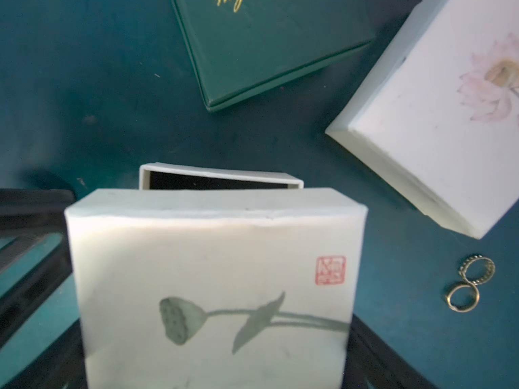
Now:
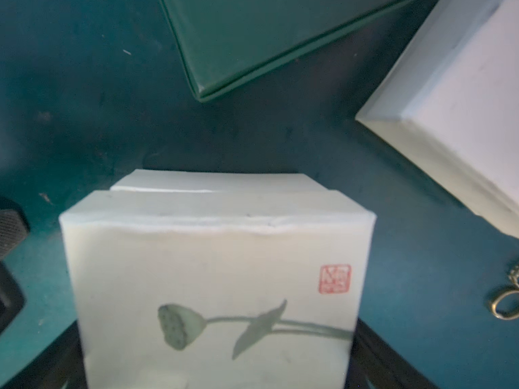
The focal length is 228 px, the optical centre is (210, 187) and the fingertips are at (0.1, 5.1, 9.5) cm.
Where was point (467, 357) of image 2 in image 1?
[431, 348]
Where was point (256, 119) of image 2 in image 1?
[250, 129]
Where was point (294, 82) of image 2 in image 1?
[280, 103]
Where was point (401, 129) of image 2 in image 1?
[351, 137]
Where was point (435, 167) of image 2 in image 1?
[386, 172]
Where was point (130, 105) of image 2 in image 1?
[156, 114]
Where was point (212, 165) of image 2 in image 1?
[215, 163]
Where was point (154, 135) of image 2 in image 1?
[172, 137]
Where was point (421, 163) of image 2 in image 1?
[376, 169]
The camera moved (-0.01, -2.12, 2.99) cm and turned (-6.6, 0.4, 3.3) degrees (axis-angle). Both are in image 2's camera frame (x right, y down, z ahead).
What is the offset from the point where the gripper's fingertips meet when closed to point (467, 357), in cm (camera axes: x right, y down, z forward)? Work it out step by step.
Same point in image 1: (431, 348)
Lens distortion: small
Corrected for the turn = (431, 348) rotated by (6.6, -0.4, -3.3) degrees = (421, 299)
Disparity in y = 299 - 357 = -58 px
Pixels from centre = 299 - 187 = 112 px
Depth = (focal length * move down - pixels from centre * move ahead) / disparity = (228 * (-2.12) - 112 * 2.99) / (-58) = (-483.36 - 334.88) / (-58) = -818.24 / (-58) = 14.1 cm
Right of the camera ≈ 15.9 cm
Down from the camera ≈ 9.8 cm
From the fingertips = (right, down, depth) - fingertips = (15.9, 9.8, 14.1) - (0.1, 5.1, 9.5) = (15.8, 4.7, 4.6) cm
Is that point where the fingertips would close? no
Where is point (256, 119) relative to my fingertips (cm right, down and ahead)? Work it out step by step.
Same point in image 1: (250, 129)
Lens distortion: small
Corrected for the turn = (250, 129) rotated by (6.6, -0.4, -3.3) degrees = (246, 98)
Disparity in y = 98 - 119 = -21 px
Pixels from centre = 98 - 187 = -89 px
Depth = (focal length * move down - pixels from centre * move ahead) / disparity = (228 * (-2.12) - (-89) * 2.99) / (-21) = (-483.36 - (-266.11)) / (-21) = -217.25 / (-21) = 10.3 cm
Right of the camera ≈ 2.1 cm
Down from the camera ≈ -2.9 cm
From the fingertips = (right, down, depth) - fingertips = (2.1, -2.9, 10.3) - (0.1, 5.1, 9.5) = (2.0, -8.0, 0.8) cm
Is that point where the fingertips would close? no
